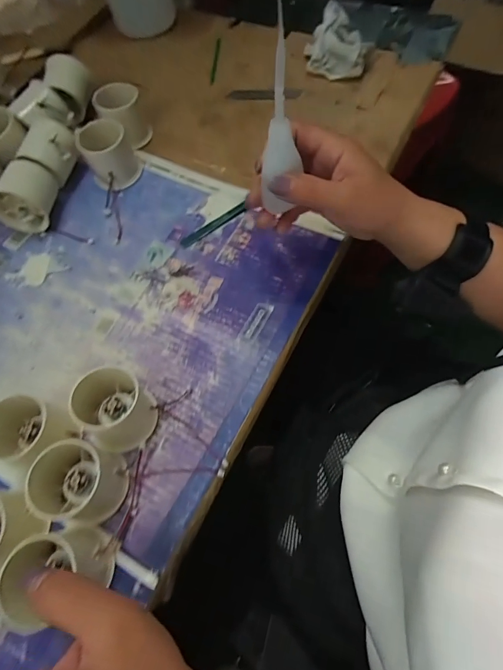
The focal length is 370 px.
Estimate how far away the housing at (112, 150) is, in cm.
41.3
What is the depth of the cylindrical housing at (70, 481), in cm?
27.1
